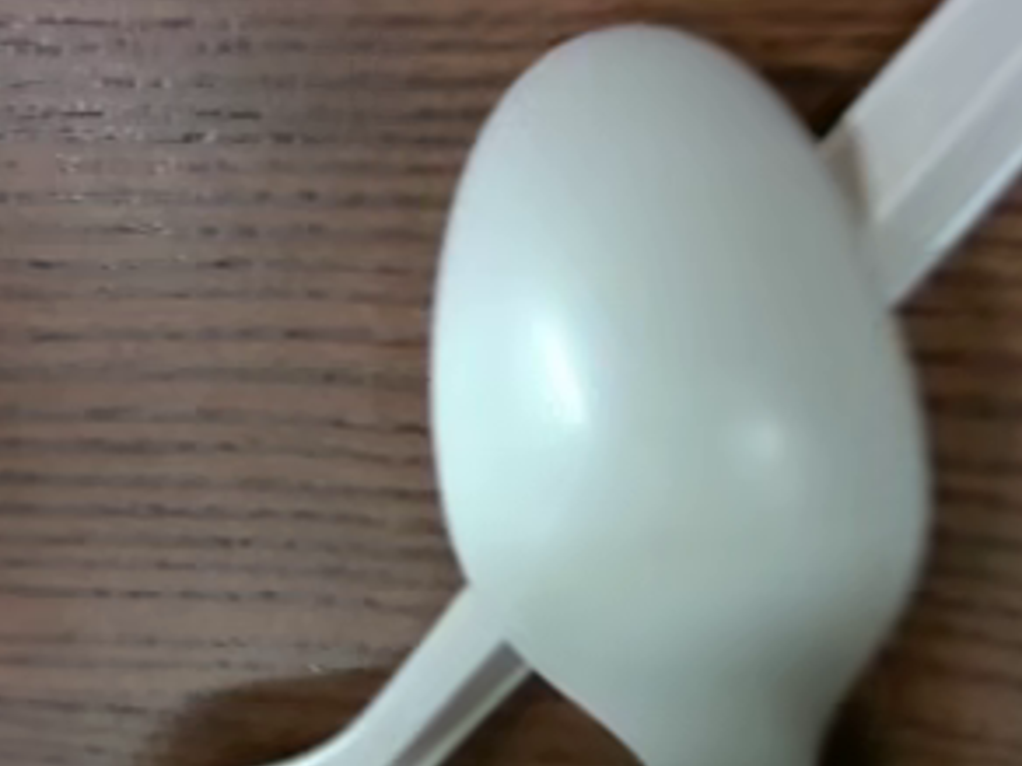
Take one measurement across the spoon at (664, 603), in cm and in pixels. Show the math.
Actual size ~ 3.0 cm
Edge pixels: (484, 603), (901, 603)
Apparent size = 901 - 484 = 417 px
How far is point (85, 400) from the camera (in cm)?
9.8
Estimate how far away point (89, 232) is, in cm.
9.2
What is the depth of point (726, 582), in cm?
7.6
